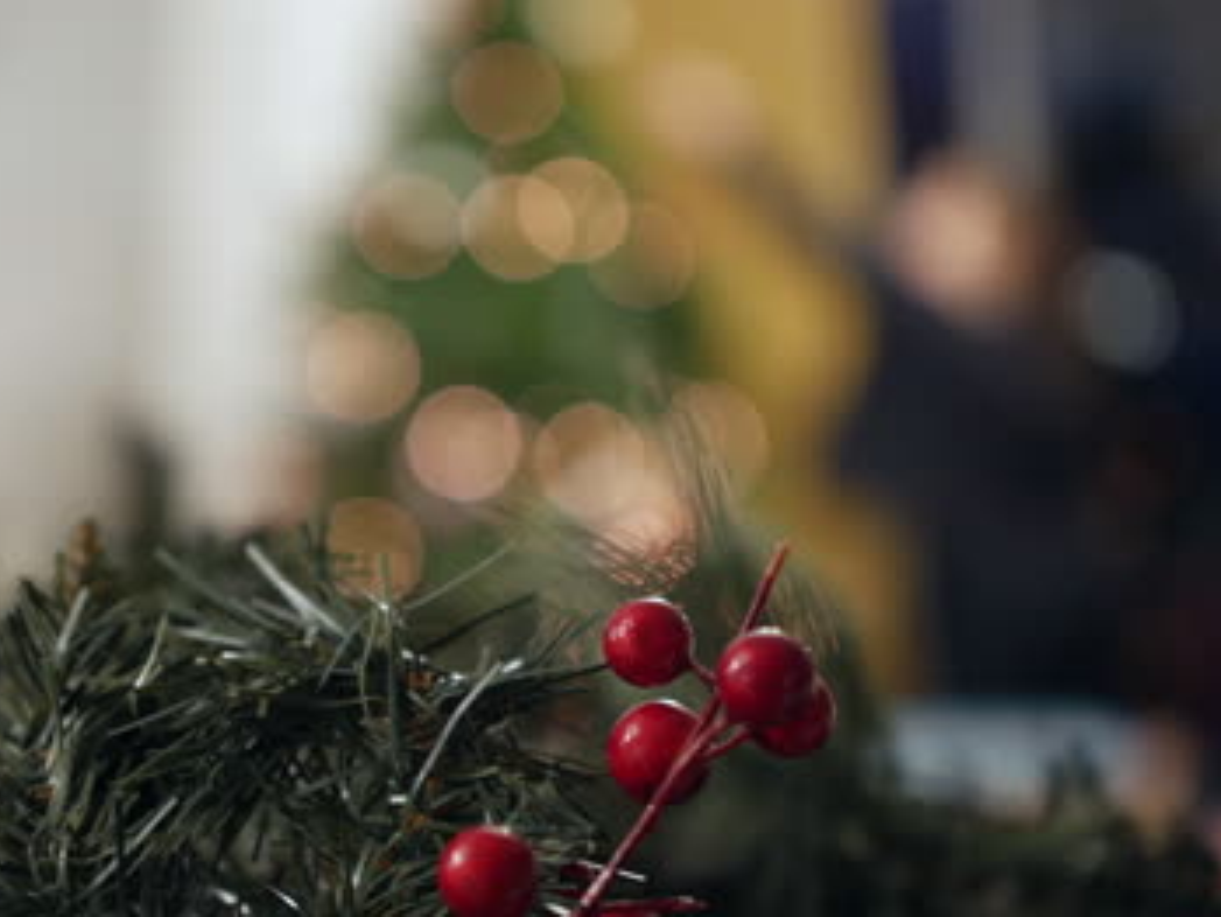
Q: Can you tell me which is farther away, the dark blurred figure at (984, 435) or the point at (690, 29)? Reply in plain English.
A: Comparing the dark blurred figure at (984, 435) with the point at (690, 29), the object at greater depth is the point at (690, 29).
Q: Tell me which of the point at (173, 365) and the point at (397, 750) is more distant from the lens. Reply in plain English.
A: Out of the point at (173, 365) and the point at (397, 750), the one further from the camera is the point at (173, 365).
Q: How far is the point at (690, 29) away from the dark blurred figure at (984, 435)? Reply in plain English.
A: A string stretched from the point at (690, 29) to the dark blurred figure at (984, 435) would measure 1.48 meters.
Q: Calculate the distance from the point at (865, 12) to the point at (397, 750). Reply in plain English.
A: Straight-line distance, the point at (865, 12) to the point at (397, 750): 4.10 meters.
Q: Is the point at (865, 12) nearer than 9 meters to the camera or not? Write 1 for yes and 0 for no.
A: 1
